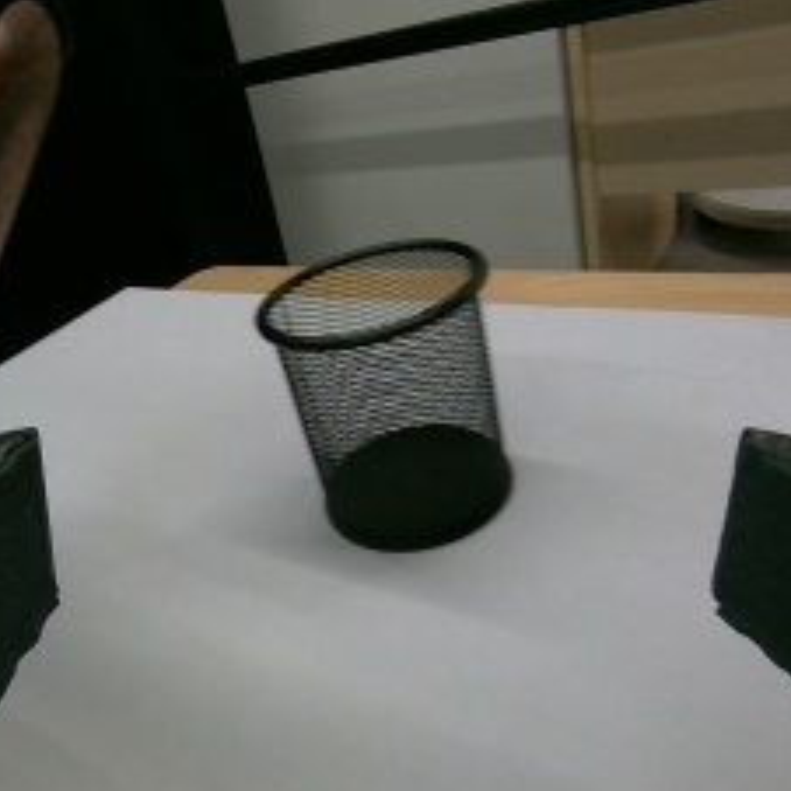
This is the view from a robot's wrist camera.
**Question:** how long the cup at (442,470) is?
A) 5.0 inches
B) 3.0 inches
C) 1.0 inches
D) 1.8 inches
**Answer:** A

**Question:** Planning a pinch grasp: is the cup at (442,470) narrower than the 2 inches finger gap?
A) Yes
B) No
**Answer:** B

